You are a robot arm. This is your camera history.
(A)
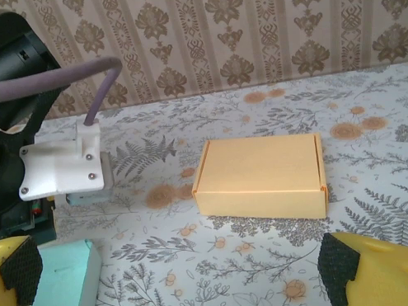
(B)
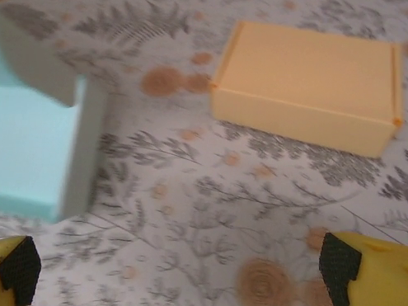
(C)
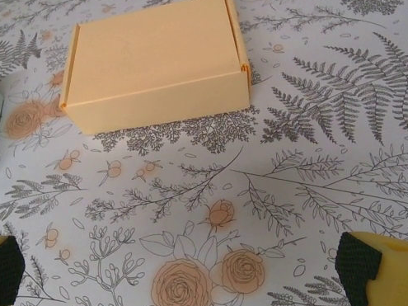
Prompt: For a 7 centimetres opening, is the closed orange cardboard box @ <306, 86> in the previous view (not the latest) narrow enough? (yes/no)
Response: no

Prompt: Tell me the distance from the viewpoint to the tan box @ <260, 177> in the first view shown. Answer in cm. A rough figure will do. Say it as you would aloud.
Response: thirty-eight centimetres

